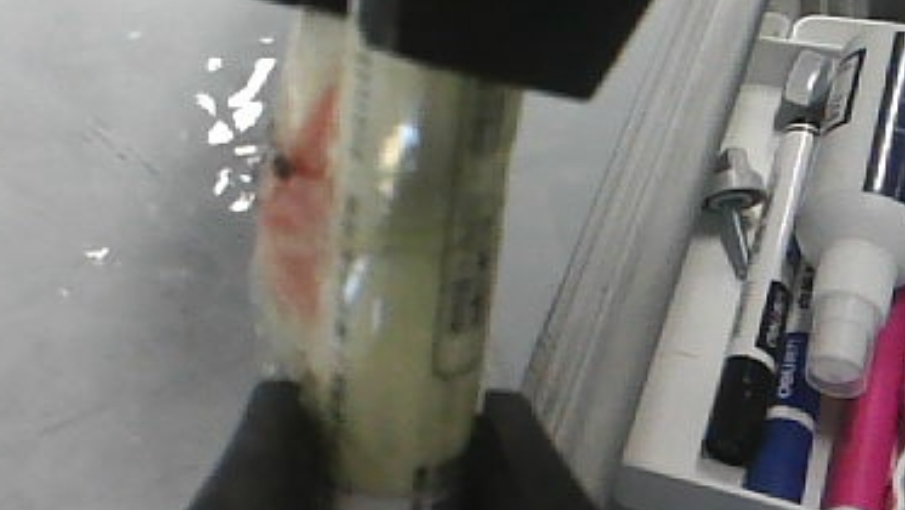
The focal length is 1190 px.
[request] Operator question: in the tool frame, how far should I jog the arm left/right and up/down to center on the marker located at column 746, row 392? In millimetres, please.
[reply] right by 113 millimetres and down by 134 millimetres
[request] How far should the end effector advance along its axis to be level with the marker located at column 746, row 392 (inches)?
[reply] roughly 8.8 inches
